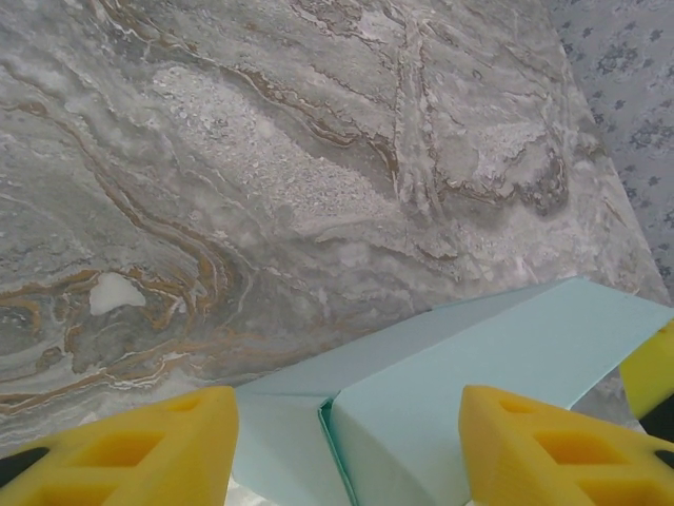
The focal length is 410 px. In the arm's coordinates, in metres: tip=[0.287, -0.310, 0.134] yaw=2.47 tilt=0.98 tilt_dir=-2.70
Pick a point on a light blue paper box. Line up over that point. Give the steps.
Light blue paper box: pixel (352, 426)
Where the gripper would land: (293, 412)
Offset right in the picture: about 0.009 m
Offset up in the picture: about -0.003 m
Picture right, in the arm's axes = (cos(yaw), sin(yaw)) = (cos(2.47), sin(2.47)) = (-0.783, 0.622)
Picture up, in the arm's axes = (-sin(yaw), cos(yaw)) = (-0.622, -0.783)
Move = offset right * picture right + offset up * picture up = 0.009 * (-0.783, 0.622) + (-0.003) * (-0.622, -0.783) = (-0.005, 0.008) m
New position = tip + move = (0.287, -0.310) + (-0.005, 0.008) = (0.282, -0.302) m
Length of the move = sqrt((-0.005)^2 + 0.008^2) = 0.009 m
Lined up already (within 0.02 m)? 0.009 < 0.02, so yes
